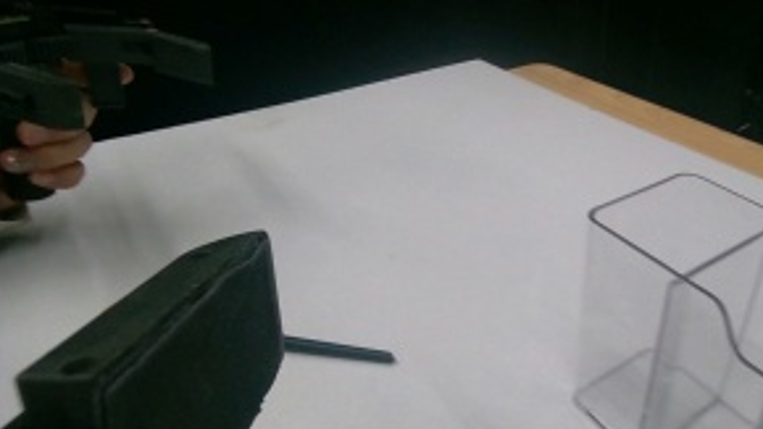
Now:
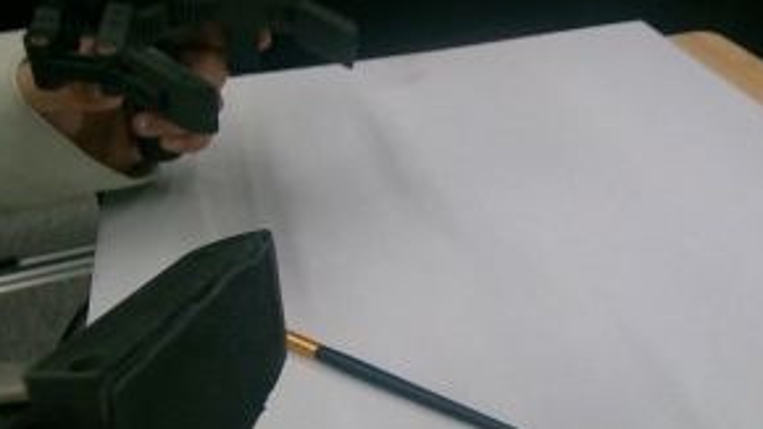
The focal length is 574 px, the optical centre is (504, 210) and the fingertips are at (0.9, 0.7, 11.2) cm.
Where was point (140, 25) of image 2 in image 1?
out of view
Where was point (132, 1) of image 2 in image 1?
out of view
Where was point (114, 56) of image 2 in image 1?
out of view
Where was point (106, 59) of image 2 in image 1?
out of view
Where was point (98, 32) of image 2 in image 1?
out of view
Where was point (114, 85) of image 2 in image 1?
out of view
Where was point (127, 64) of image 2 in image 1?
out of view
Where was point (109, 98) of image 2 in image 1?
out of view
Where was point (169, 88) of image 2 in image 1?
[34, 89]
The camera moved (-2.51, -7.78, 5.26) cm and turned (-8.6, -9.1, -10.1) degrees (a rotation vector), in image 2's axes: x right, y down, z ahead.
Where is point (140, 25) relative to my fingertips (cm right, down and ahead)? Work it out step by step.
Match in image 1: out of view, so can't triangulate
Depth ~ 25.8 cm
Right of the camera ~ -16.5 cm
Down from the camera ~ -8.4 cm
From the fingertips = (right, down, depth) - fingertips = (-16.5, -8.4, 25.8) - (0.9, 0.7, 11.2) = (-17.4, -9.1, 14.6) cm
If I closed now, would that point be between the fingertips? no
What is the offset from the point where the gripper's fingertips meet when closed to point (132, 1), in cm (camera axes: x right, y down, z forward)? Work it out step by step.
Match in image 1: out of view, so can't triangulate
Depth ~ 26.5 cm
Right of the camera ~ -17.3 cm
Down from the camera ~ -9.8 cm
From the fingertips = (right, down, depth) - fingertips = (-17.3, -9.8, 26.5) - (0.9, 0.7, 11.2) = (-18.2, -10.5, 15.3) cm
If I closed now, would that point be between the fingertips? no
